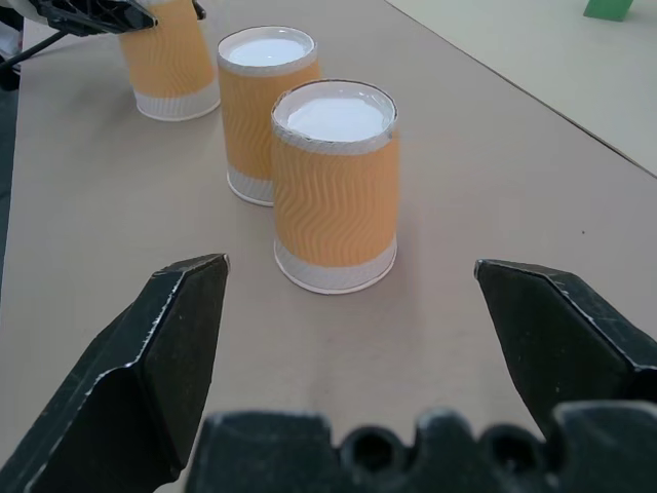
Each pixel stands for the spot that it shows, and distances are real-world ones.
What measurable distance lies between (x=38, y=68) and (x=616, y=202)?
47.1 cm

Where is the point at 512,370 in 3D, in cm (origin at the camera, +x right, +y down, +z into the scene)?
(4.1, 2.8, 8.7)

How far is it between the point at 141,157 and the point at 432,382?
0.235 m

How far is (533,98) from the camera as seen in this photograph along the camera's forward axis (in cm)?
33.2

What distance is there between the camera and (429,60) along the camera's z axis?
37.8cm

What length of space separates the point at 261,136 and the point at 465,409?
0.558 feet

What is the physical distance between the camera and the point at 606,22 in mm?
427

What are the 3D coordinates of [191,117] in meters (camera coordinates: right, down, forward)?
(-0.101, -0.097, 0.313)

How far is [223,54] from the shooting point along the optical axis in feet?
0.686

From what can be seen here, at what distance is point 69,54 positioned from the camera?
0.381 meters

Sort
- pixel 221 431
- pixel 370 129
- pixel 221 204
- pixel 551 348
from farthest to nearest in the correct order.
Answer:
pixel 221 204
pixel 370 129
pixel 551 348
pixel 221 431

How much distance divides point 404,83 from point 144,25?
0.674ft

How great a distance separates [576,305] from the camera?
68 millimetres

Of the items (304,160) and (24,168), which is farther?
(24,168)

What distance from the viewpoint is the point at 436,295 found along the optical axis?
207 mm

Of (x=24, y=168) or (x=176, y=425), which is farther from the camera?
(x=24, y=168)

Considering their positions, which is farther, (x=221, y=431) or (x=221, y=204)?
(x=221, y=204)

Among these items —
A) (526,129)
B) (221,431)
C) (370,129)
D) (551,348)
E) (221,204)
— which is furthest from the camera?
(526,129)

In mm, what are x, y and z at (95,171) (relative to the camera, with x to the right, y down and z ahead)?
(-151, -48, 271)

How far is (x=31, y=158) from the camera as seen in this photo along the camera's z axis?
27.9 centimetres

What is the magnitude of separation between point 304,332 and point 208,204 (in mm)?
106

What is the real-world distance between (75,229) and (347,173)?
171mm

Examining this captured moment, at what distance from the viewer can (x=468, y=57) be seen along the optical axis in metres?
0.382
